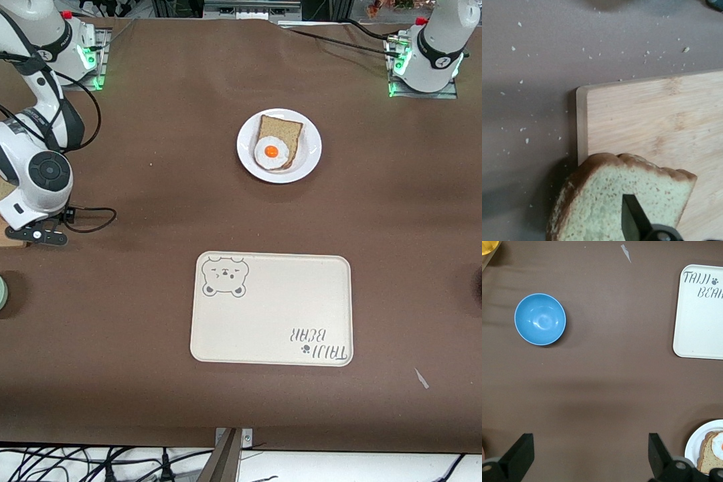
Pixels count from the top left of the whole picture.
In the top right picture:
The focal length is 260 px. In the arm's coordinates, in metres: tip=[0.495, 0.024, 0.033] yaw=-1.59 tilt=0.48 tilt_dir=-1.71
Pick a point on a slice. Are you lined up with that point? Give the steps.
Slice: pixel (597, 212)
Where the gripper would land: (527, 176)
Gap right in the image ≈ 0.045 m
Gap up in the image ≈ -0.026 m
Image right, in the arm's axes = (cos(yaw), sin(yaw)) = (cos(-1.59), sin(-1.59)) = (-0.019, -1.000)
Image up, in the arm's axes = (-sin(yaw), cos(yaw)) = (1.000, -0.019)
Move = gap right × image right + gap up × image up = 0.045 × (-0.019, -1.000) + (-0.026) × (1.000, -0.019) = (-0.027, -0.045) m
New position = tip + move = (0.495, 0.024) + (-0.027, -0.045) = (0.468, -0.021) m
Distance to move = √((-0.027)² + (-0.045)²) = 0.052 m
Lined up (within 0.02 m)? 0.052 ≥ 0.02, so no
